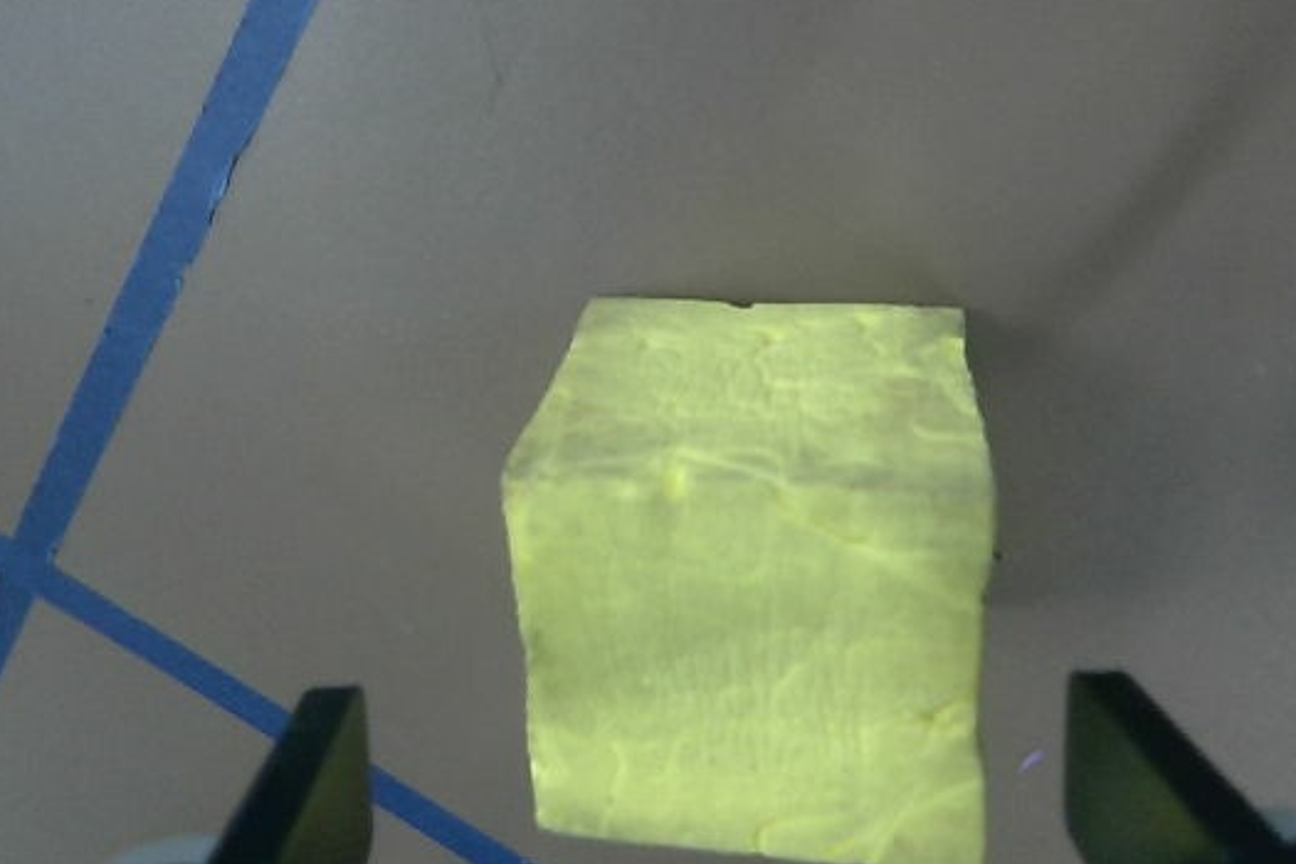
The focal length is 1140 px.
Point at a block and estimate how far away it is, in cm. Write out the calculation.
Location: (751, 502)
Edges: (514, 576), (980, 591)
Size in pixels = √((980 − 514)² + (591 − 576)²) = 466 px
True size ≈ 5.6 cm
Distance = focal length × true size / size in pixels = 1140 × 5.6 / 466 = 13.7 cm
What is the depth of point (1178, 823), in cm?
11.5
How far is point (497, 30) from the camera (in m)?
0.183
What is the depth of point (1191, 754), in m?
0.123
